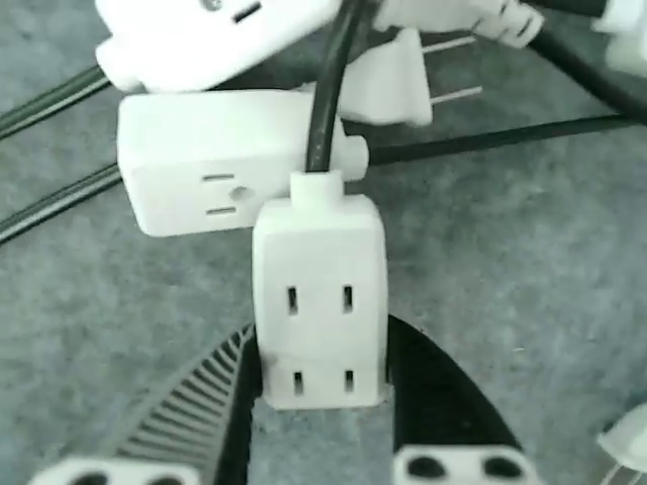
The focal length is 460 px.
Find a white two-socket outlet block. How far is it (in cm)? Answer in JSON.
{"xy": [319, 253], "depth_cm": 10.4}
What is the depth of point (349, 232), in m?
0.103
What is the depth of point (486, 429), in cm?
8.0
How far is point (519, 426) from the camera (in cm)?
20.0
